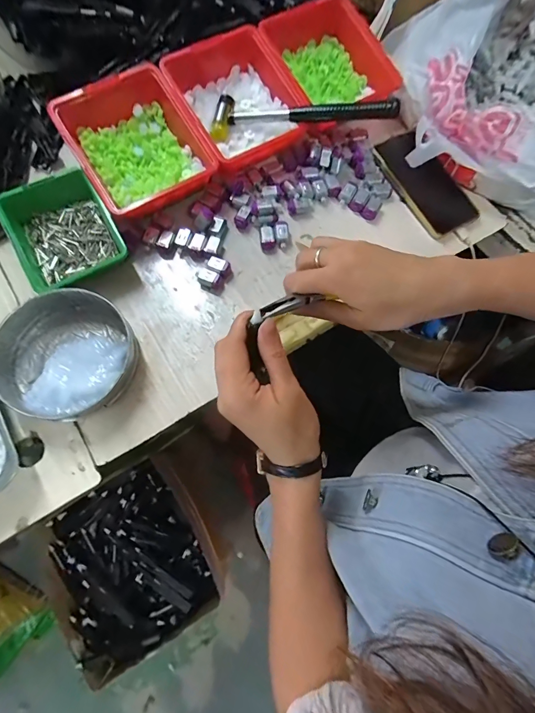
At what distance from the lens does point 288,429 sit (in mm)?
260

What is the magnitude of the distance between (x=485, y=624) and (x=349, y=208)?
0.452m

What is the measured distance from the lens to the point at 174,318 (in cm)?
42.0

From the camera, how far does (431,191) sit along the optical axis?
1.695 ft

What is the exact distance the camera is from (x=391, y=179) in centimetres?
49.1

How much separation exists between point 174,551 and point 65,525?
0.206 meters

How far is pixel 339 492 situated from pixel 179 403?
19.4cm

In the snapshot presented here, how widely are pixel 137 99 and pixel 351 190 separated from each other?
30.4 centimetres

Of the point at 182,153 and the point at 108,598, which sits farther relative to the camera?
the point at 108,598

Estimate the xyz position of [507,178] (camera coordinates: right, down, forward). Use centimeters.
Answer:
(30.7, -22.8, 44.4)

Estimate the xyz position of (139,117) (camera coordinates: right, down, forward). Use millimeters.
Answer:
(-169, -316, 459)

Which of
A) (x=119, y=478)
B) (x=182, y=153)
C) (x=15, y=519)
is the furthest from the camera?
(x=119, y=478)

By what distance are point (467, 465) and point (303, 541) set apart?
0.142 meters

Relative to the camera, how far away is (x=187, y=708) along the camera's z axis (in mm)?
881

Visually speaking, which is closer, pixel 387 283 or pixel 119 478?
pixel 387 283

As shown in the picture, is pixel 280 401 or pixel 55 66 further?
pixel 55 66

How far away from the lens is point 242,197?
466mm

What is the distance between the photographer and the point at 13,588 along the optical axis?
2.865ft

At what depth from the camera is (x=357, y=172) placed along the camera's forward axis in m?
0.497

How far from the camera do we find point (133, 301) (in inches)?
16.84

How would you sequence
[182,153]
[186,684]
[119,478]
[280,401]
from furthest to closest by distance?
[186,684] → [119,478] → [182,153] → [280,401]

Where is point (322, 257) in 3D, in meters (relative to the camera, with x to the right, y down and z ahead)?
(0.047, -0.085, 0.296)

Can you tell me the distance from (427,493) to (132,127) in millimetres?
537
